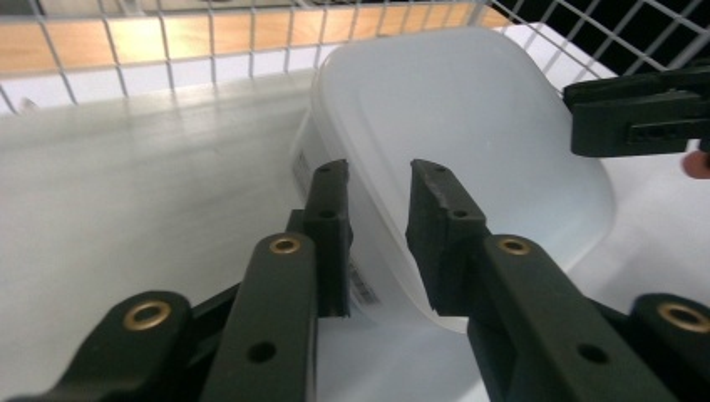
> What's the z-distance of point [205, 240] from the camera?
approx. 16.3 cm
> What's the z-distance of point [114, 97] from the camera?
approx. 21.0 cm
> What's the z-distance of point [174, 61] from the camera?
approx. 24.4 cm
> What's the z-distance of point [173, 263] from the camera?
approx. 15.3 cm
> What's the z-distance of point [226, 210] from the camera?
approx. 17.6 cm
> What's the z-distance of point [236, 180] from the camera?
approx. 18.8 cm
